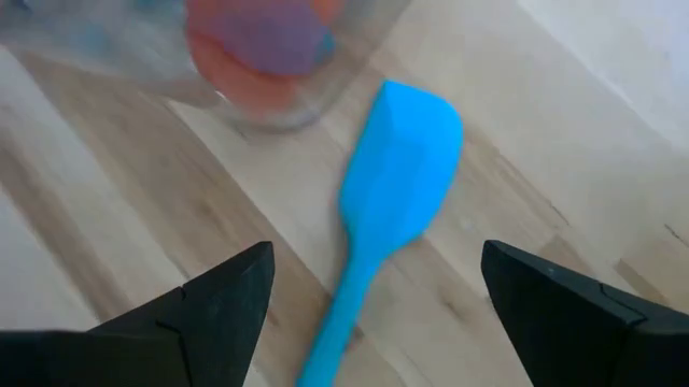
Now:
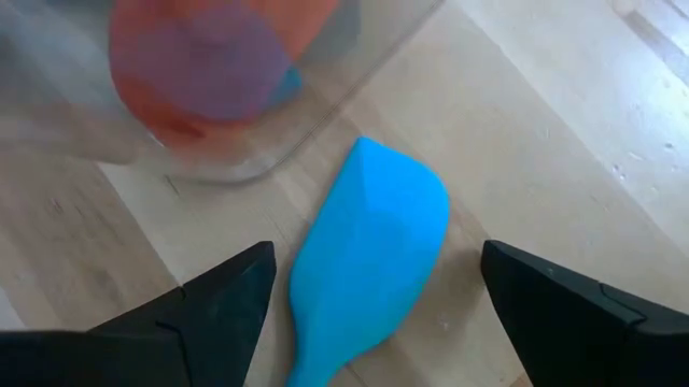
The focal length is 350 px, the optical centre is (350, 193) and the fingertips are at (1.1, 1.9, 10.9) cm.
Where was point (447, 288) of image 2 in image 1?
[467, 198]
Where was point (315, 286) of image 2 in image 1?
[361, 199]
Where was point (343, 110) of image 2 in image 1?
[370, 60]
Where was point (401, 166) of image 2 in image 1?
[420, 101]
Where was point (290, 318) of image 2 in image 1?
[342, 224]
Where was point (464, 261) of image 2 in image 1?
[481, 178]
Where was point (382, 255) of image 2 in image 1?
[412, 173]
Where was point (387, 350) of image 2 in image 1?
[420, 246]
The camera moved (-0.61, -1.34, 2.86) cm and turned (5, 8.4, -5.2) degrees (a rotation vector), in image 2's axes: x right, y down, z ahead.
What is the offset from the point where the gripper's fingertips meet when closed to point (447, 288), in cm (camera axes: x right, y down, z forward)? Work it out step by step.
Match in image 1: (467, 198)
Lens distortion: small
Corrected for the turn = (467, 198) rotated by (-5, -8.4, 5.2) degrees = (411, 236)
Disparity in y = 236 - 288 = -52 px
Pixels from centre = 236 - 193 = 43 px
Depth = (focal length * move down - pixels from centre * move ahead) / disparity = (350 * (-1.34) - 43 * 2.86) / (-52) = (-469 - 122.98) / (-52) = -591.98 / (-52) = 11.4 cm
Right of the camera = (x - centre x) * depth / focal length = (447 - 350) * 11.4 / 350 = 3.2 cm
Down from the camera = (y - centre y) * depth / focal length = (288 - 193) * 11.4 / 350 = 3.1 cm
Offset = (right, down, depth) - fingertips = (3.2, 3.1, 11.4) - (1.1, 1.9, 10.9) = (2.1, 1.2, 0.5) cm
Is that point where the fingertips would close? maybe
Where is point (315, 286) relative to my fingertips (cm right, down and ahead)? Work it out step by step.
Match in image 1: (361, 199)
Lens distortion: small
Corrected for the turn = (361, 199) rotated by (-5, -8.4, 5.2) degrees = (307, 228)
Disparity in y = 228 - 286 = -58 px
Pixels from centre = 228 - 193 = 35 px
Depth = (focal length * move down - pixels from centre * move ahead) / disparity = (350 * (-1.34) - 35 * 2.86) / (-58) = (-469 - 100.1) / (-58) = -569.1 / (-58) = 9.8 cm
Right of the camera = (x - centre x) * depth / focal length = (315 - 350) * 9.8 / 350 = -1.0 cm
Down from the camera = (y - centre y) * depth / focal length = (286 - 193) * 9.8 / 350 = 2.6 cm
Offset = (right, down, depth) - fingertips = (-1.0, 2.6, 9.8) - (1.1, 1.9, 10.9) = (-2.1, 0.7, -1.1) cm
Is that point where the fingertips would close? maybe
